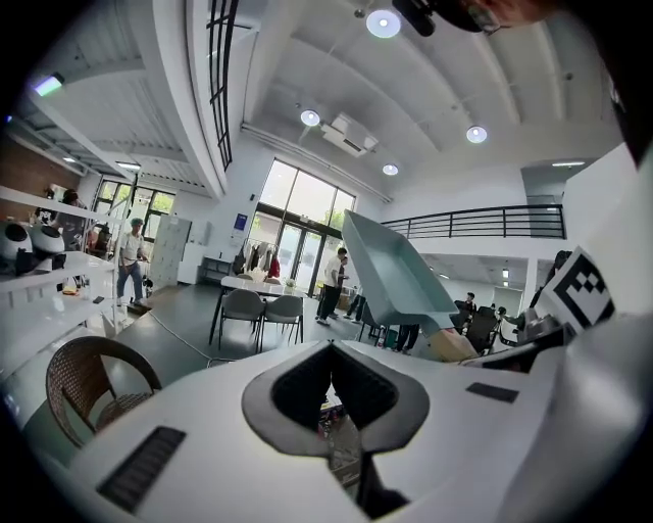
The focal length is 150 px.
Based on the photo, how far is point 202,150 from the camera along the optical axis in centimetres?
171.7

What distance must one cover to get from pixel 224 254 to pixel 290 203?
2559mm

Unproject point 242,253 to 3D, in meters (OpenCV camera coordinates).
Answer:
(-2.399, -0.263, 3.956)

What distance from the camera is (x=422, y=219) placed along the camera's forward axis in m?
4.438

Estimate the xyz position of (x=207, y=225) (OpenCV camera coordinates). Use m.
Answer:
(-3.257, -1.025, 3.472)

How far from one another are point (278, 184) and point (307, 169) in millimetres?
1163

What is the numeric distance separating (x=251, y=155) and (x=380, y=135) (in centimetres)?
412.6

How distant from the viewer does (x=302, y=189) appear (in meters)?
4.965

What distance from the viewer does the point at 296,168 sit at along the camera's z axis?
4.812 meters

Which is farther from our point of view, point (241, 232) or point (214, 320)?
point (241, 232)

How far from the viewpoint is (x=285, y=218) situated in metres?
4.735

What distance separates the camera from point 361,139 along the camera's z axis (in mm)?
3580

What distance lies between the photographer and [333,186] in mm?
5460

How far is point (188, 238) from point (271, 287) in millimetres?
3178

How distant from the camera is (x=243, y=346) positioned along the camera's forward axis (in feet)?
5.383

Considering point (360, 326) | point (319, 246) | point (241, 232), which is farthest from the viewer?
point (319, 246)

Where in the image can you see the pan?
(393,271)
